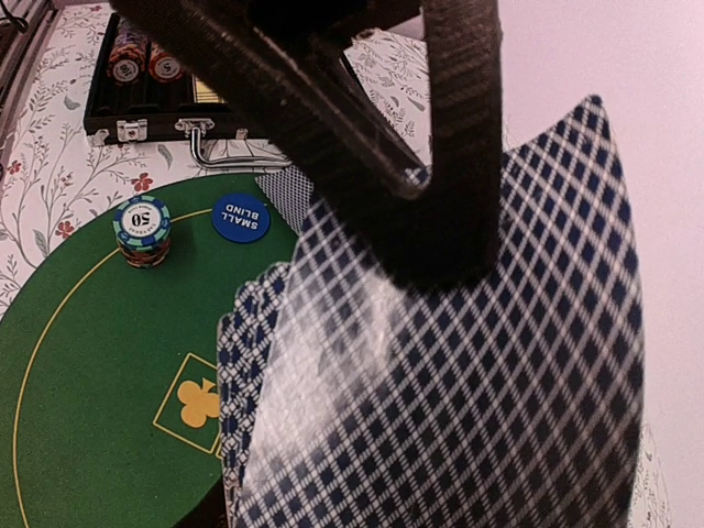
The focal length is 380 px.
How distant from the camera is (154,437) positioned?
0.196 metres

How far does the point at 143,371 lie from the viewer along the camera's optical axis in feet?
0.696

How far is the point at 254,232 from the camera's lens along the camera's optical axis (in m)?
0.293

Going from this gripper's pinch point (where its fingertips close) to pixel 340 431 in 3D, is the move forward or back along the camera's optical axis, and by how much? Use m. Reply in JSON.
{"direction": "back", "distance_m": 0.040}

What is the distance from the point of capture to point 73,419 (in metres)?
0.176

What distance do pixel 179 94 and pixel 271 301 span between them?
346mm

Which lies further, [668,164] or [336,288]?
[668,164]

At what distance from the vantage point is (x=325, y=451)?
0.174ft

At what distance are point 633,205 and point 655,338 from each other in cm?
19.5

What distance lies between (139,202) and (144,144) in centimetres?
10.2

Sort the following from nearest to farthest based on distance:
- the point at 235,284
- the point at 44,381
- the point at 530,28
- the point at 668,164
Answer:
the point at 44,381 → the point at 235,284 → the point at 668,164 → the point at 530,28

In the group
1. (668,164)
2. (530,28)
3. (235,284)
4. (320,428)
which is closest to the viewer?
(320,428)

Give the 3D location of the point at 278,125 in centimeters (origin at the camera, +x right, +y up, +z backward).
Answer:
(-1.1, 2.1, -5.4)

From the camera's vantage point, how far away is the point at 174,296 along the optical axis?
0.802ft

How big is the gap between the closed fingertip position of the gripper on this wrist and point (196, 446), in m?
0.165

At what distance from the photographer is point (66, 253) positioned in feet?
0.720

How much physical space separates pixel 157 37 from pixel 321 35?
0.135ft

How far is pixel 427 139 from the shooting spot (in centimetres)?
46.4

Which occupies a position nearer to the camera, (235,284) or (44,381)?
(44,381)

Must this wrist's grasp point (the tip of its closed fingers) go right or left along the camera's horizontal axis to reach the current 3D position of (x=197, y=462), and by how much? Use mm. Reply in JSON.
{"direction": "left", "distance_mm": 101}

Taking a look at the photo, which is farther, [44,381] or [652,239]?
[652,239]

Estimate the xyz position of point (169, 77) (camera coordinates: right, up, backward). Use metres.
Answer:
(-0.189, 0.189, -0.321)

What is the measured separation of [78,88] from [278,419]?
410mm

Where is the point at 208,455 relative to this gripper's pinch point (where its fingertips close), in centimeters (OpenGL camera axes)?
(-9.4, -7.2, -11.2)

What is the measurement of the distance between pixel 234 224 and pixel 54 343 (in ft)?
0.547

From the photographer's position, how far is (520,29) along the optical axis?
20.84 inches

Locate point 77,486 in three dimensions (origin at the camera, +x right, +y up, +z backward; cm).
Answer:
(-17.1, -13.9, -15.7)
